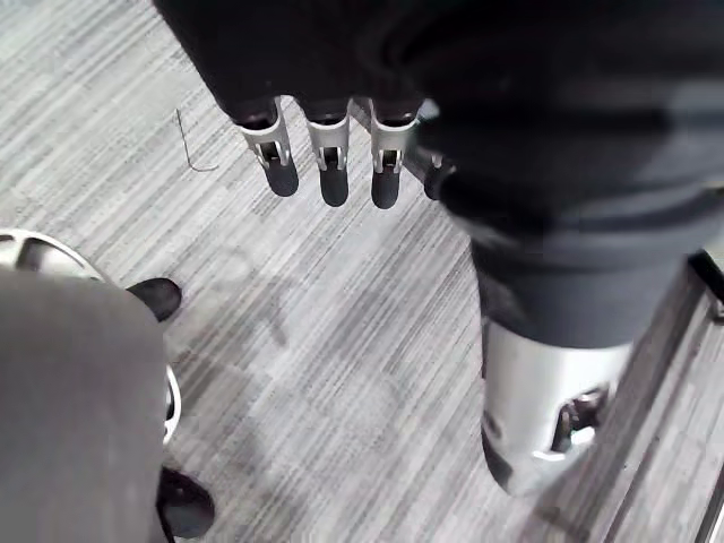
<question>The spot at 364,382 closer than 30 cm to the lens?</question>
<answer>no</answer>
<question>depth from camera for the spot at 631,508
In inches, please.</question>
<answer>30.0 in</answer>
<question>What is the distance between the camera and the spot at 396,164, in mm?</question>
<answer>159 mm</answer>
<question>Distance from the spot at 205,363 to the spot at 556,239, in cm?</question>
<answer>57.8 cm</answer>
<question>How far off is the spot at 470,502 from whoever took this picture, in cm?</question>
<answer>65.5 cm</answer>
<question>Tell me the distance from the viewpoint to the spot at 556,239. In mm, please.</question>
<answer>64 mm</answer>
